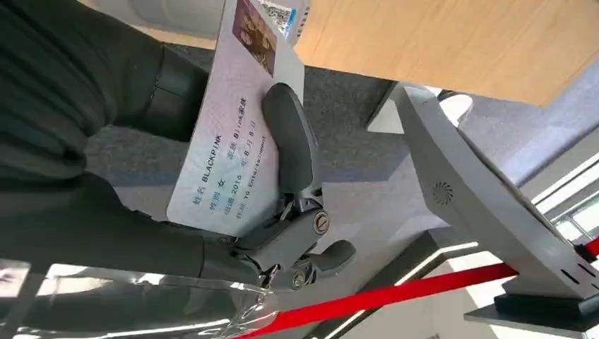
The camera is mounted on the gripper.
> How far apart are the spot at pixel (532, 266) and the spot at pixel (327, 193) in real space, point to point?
Approximately 1.17 meters.
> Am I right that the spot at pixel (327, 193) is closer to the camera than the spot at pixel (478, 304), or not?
yes
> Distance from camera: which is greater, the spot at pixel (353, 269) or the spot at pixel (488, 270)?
The spot at pixel (353, 269) is further.
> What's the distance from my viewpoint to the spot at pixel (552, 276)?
I'd estimate 0.86 meters.
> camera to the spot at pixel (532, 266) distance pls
0.90 meters.
